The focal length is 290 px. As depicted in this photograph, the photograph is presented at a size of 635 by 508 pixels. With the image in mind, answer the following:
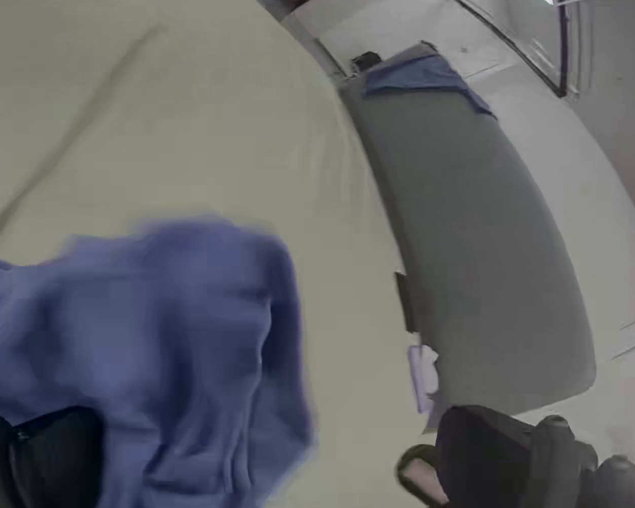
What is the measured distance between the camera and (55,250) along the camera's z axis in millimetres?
120

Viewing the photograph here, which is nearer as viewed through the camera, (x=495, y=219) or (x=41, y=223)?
(x=41, y=223)

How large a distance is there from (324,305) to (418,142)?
0.822m

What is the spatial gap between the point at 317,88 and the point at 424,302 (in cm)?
76.4

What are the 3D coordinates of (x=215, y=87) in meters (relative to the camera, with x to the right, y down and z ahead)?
(-0.133, -0.235, 0.342)

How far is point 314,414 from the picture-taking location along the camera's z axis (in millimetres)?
284

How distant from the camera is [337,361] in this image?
364 millimetres

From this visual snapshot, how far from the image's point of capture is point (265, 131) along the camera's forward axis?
0.419 meters

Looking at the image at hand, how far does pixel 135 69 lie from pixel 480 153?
37.36 inches

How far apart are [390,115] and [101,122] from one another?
3.579 ft

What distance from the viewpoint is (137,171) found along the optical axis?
19.4cm

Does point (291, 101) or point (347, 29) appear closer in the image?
point (291, 101)

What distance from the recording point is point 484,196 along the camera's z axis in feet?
2.575

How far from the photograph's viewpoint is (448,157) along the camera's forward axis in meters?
0.882

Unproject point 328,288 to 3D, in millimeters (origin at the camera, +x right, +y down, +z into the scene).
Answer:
(16, 49, 410)

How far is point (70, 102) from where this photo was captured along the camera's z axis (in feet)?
0.488

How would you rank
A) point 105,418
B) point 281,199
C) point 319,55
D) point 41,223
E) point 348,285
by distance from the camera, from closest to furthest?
point 105,418, point 41,223, point 281,199, point 348,285, point 319,55

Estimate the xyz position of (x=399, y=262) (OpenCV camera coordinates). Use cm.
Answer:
(24.9, 2.5, 85.6)

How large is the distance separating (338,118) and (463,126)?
0.442 meters

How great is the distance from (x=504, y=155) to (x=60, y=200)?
3.422ft

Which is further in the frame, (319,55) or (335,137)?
(319,55)

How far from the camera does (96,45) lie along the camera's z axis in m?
0.181

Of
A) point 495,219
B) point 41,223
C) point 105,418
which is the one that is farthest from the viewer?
point 495,219
